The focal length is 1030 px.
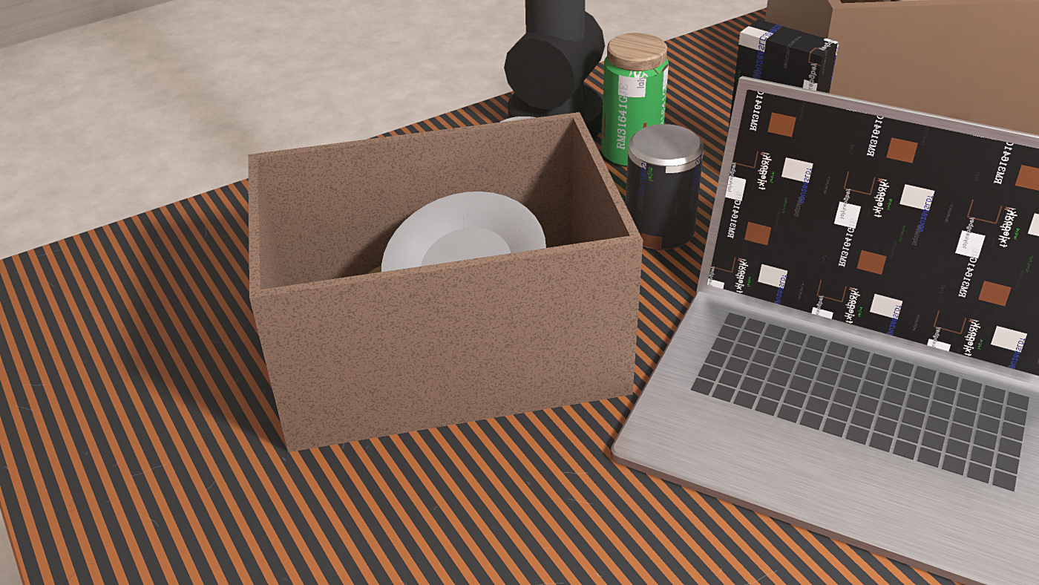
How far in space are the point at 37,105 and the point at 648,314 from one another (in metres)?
2.127

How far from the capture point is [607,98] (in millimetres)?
1144

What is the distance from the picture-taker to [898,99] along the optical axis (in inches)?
46.36

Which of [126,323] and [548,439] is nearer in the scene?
[548,439]

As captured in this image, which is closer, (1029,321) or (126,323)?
(1029,321)

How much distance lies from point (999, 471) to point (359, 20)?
95.33 inches

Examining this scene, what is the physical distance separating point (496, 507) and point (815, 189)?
0.396 meters

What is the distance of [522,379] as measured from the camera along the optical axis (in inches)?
34.28

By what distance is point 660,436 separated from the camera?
85.6cm

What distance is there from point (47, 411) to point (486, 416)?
0.388 m

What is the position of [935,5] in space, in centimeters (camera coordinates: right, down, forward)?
(44.4, -30.6, 110.5)

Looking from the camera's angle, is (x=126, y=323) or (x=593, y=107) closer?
(x=126, y=323)

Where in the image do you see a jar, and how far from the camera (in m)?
(632, 90), 1.117 m

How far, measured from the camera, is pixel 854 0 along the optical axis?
1362mm

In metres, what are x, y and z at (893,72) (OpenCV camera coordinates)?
(0.417, -0.246, 1.155)

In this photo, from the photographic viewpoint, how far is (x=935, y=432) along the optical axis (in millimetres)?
853

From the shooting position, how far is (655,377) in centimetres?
90.9

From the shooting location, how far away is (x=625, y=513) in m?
0.812
